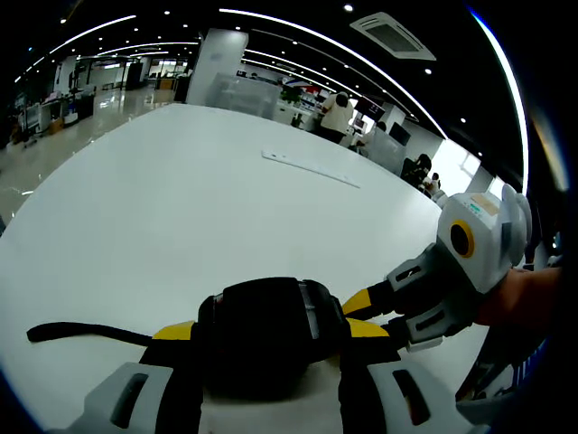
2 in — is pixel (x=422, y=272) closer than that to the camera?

No.

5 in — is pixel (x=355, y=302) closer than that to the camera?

No.

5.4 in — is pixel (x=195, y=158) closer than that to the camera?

No.

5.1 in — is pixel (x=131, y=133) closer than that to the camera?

No.

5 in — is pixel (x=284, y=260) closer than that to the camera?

No.

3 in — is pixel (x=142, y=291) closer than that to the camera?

No.

